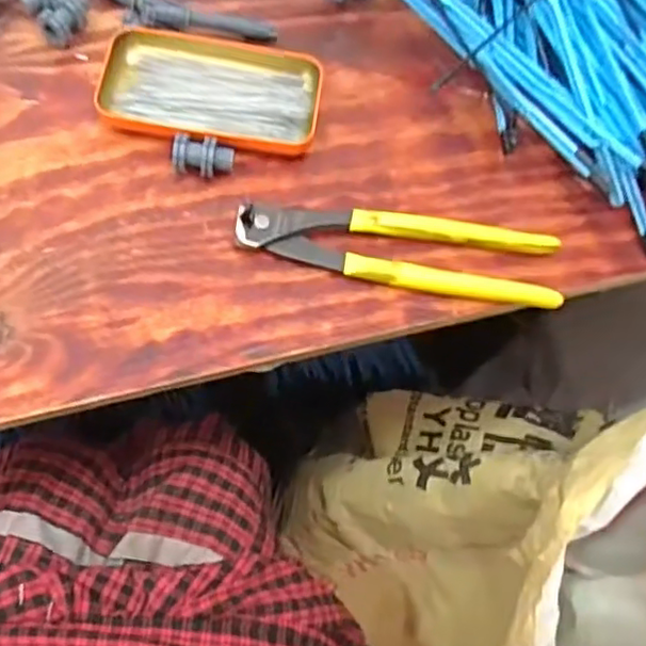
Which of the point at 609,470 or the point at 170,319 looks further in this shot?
the point at 609,470

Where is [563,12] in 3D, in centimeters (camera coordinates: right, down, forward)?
(15.5, -20.2, 46.7)

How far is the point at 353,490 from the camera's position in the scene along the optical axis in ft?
2.558

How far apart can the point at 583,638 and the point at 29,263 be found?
0.572 meters

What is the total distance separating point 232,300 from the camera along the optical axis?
404mm

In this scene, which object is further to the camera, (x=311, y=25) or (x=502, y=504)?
(x=502, y=504)

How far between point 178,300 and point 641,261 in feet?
0.996

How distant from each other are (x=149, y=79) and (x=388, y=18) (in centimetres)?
19.2

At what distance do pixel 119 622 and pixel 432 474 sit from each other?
345 mm

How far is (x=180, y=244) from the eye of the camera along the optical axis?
1.365 feet

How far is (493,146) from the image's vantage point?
47.9 centimetres

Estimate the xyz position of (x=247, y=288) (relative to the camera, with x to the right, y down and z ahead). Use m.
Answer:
(-0.047, -0.021, 0.409)

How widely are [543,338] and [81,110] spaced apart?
90.1 centimetres

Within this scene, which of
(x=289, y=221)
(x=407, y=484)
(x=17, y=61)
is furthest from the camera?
(x=407, y=484)

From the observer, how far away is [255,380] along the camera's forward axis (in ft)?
3.272

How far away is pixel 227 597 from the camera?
1.654ft

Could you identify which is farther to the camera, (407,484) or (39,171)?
(407,484)

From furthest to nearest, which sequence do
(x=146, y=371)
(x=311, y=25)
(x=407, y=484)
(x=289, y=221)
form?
(x=407, y=484)
(x=311, y=25)
(x=289, y=221)
(x=146, y=371)

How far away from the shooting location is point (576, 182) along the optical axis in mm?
479

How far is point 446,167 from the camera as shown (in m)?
0.469

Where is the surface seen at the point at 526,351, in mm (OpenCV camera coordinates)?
(344, 51, 1171)

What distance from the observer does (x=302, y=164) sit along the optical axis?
0.456 metres

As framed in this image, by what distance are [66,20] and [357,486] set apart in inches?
21.96
